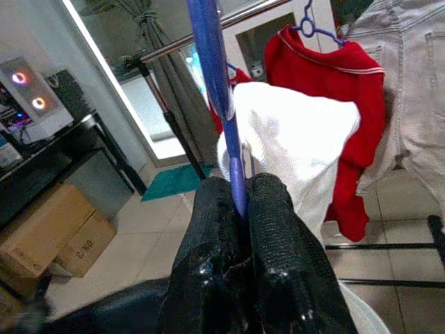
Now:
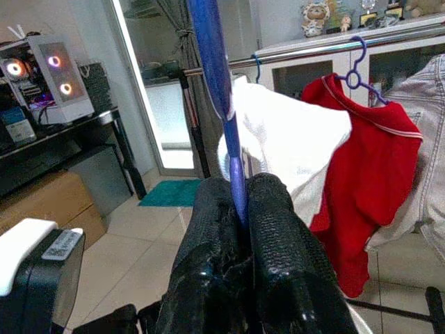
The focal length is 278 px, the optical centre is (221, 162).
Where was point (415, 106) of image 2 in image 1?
[376, 40]
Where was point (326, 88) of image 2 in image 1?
[284, 42]
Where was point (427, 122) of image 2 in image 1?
[389, 54]
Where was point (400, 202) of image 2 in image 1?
[376, 140]
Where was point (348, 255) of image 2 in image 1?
[341, 203]
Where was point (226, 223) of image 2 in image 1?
on the gripper
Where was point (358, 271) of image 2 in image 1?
[356, 216]
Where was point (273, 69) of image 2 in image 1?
[237, 36]
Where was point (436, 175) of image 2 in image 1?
[405, 106]
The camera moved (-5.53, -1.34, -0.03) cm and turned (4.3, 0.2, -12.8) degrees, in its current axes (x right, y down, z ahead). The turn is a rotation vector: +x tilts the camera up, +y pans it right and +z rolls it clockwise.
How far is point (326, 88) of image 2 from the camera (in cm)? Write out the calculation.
Same point in image 1: (284, 42)
Lens distortion: small
Without the rotation = (284, 42) rotated by (-4.3, -0.2, 12.8) degrees = (303, 82)
Disparity in x = 303 - 326 = -23 px
Pixels from centre = 303 - 221 = 82 px
Depth = (focal length × move right - pixels from centre × move ahead) / disparity = (278 × (-5.53) - 82 × (-0.03)) / (-23) = (-1537.34 - (-2.46)) / (-23) = -1534.88 / (-23) = 66.7 cm
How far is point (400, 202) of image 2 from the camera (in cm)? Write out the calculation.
Same point in image 1: (376, 140)
Lens distortion: small
Without the rotation = (376, 140) rotated by (-4.3, -0.2, 12.8) degrees = (374, 195)
Disparity in x = 374 - 400 = -26 px
Pixels from centre = 374 - 221 = 153 px
Depth = (focal length × move right - pixels from centre × move ahead) / disparity = (278 × (-5.53) - 153 × (-0.03)) / (-26) = (-1537.34 - (-4.59)) / (-26) = -1532.75 / (-26) = 59.0 cm
